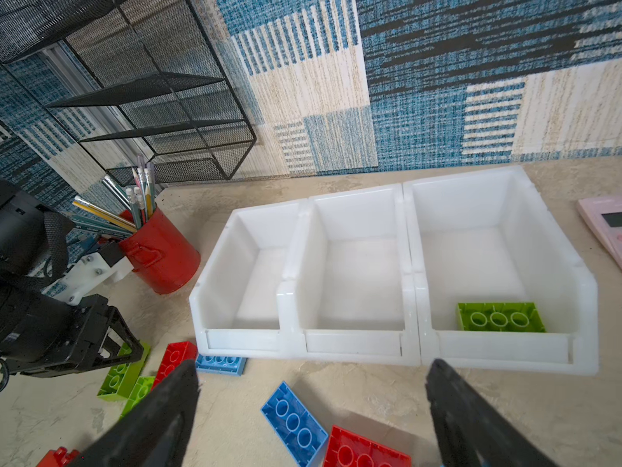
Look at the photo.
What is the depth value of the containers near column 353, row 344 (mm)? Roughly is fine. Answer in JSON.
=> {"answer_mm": 247}
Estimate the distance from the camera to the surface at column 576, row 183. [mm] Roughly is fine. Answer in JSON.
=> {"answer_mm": 331}
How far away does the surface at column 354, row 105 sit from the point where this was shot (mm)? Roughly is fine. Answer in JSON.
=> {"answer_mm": 448}
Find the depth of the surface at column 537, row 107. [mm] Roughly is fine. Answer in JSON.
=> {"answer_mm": 363}
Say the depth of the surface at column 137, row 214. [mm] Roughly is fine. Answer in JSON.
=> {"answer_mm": 356}
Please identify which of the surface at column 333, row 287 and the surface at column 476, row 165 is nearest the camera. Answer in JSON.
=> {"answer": "surface at column 333, row 287"}
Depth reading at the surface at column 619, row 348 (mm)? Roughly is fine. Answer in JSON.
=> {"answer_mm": 216}
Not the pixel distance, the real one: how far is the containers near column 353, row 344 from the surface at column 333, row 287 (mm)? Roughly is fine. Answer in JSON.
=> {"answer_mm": 99}
